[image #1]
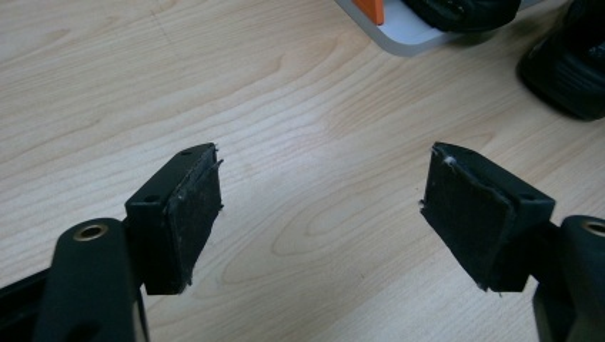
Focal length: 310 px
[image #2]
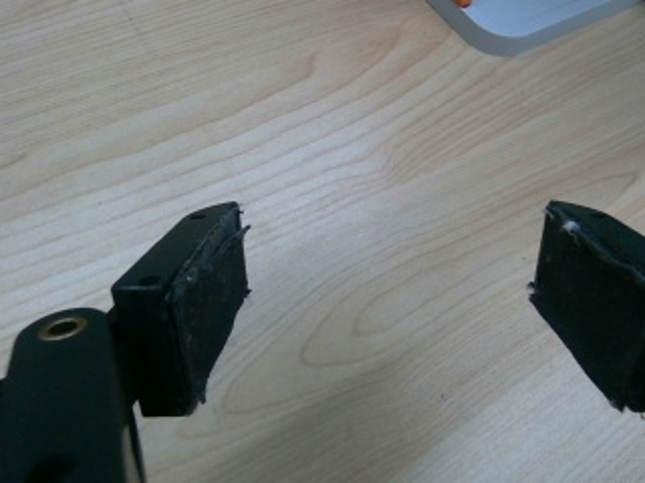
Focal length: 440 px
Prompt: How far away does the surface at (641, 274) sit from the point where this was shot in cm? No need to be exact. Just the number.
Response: 7

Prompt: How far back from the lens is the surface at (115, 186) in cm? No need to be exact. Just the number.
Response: 18

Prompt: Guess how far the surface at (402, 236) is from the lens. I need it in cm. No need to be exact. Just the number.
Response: 18

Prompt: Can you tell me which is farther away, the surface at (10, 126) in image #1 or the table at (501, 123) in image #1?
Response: table at (501, 123) in image #1

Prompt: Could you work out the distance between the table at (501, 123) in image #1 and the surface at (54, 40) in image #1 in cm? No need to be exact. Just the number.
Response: 33

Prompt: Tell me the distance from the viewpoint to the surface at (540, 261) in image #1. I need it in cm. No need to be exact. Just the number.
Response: 7

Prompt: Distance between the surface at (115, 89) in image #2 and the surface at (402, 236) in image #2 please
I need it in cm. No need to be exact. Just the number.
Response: 14

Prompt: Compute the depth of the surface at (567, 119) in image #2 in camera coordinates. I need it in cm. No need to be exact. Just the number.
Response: 21

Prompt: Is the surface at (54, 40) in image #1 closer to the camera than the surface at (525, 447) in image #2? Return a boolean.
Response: false

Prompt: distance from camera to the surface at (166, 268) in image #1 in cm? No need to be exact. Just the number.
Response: 8

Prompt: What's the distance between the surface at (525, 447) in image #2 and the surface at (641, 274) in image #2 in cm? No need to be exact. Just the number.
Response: 10

